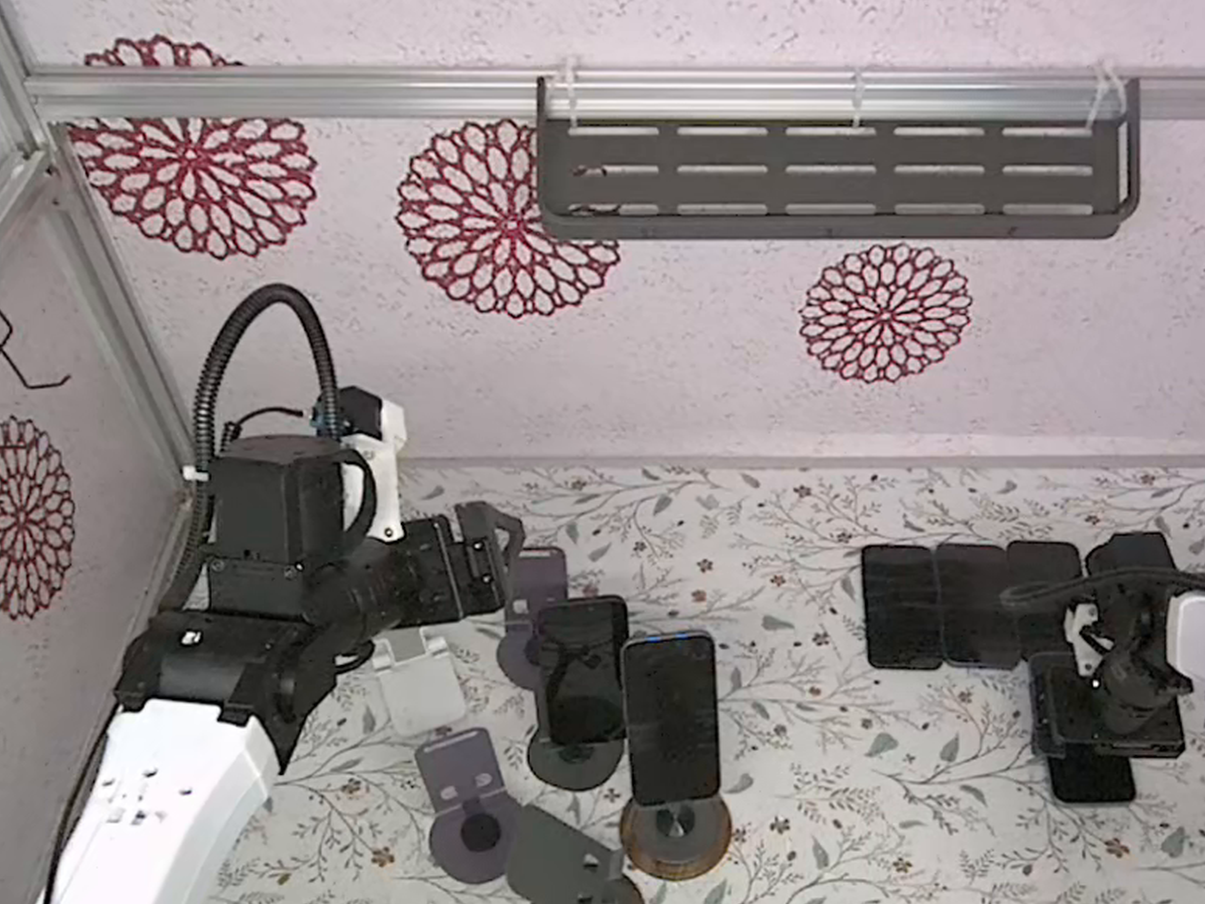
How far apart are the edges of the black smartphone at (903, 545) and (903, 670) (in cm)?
14.2
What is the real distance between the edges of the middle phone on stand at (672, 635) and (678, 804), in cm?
14.3
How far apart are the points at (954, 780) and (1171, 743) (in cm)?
18.1
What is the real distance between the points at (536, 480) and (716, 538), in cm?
20.5
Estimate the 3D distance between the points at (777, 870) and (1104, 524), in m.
0.529
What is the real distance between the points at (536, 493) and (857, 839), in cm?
50.4
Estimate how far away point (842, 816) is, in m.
0.980
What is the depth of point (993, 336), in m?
1.171
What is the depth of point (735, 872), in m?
0.946
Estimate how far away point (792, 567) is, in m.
1.155
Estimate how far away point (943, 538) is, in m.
1.184
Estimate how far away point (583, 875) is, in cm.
86.9
